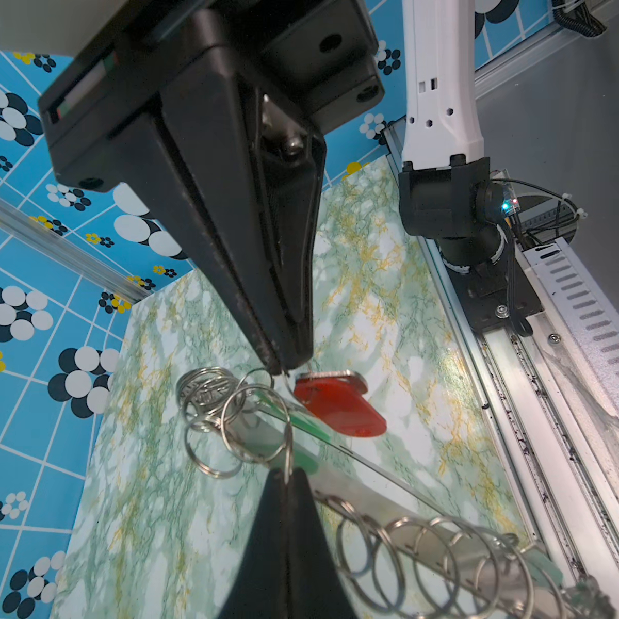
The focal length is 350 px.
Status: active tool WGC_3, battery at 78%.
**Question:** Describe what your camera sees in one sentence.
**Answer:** A black gripper is close to a red tag and some metal rings above a green and white marbled surface, with another robot arm on a rail to the right.

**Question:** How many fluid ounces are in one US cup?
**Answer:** 8 fluid ounces

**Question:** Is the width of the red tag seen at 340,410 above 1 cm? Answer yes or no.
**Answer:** yes

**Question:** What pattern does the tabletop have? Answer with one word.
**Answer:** Marbled

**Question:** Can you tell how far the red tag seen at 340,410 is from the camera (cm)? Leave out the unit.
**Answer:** 11.9

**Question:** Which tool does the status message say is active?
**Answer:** WGC_3

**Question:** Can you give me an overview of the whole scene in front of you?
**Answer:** Your black gripper is over a marbled surface in green, white and gold, next to a red tag and a rod with metal rings hanging along it. On the right, a white and black robot arm stands by a metal rail. The surroundings include blue tile-patterned panels decorated with black and white dots and small flowers.

